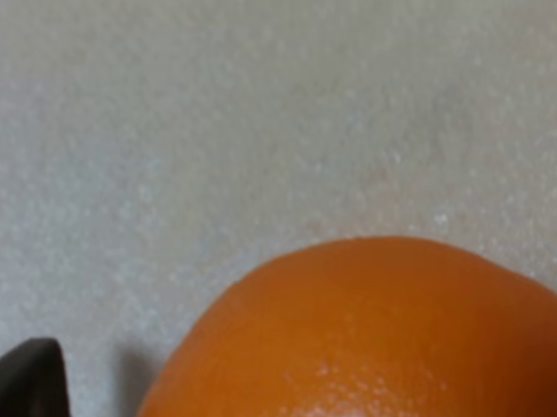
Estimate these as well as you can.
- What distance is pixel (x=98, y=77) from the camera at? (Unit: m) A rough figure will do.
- Close to 0.13 meters.
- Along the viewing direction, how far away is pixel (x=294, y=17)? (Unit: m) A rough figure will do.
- Roughly 0.12 meters.
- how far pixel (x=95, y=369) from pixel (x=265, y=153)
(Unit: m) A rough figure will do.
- That's roughly 0.06 meters.
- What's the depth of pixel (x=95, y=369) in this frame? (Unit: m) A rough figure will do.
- Approximately 0.15 meters.
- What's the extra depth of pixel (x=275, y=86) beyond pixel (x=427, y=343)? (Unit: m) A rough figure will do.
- 0.04 meters more distance.
